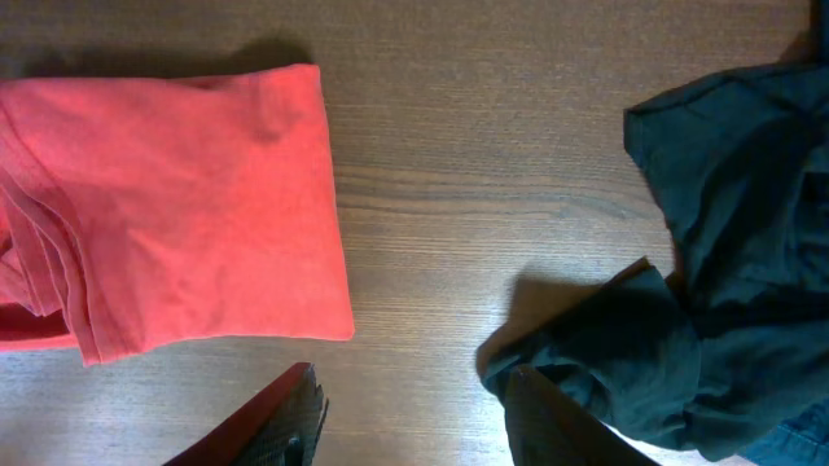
[request] Is the gripper more to the left than the navy garment at column 692, row 369 is? True or false?
[reply] True
[request] In the approach direction, what's the distance between the fingertips and the navy garment at column 692, row 369, in inches?
[reply] 5.3 inches
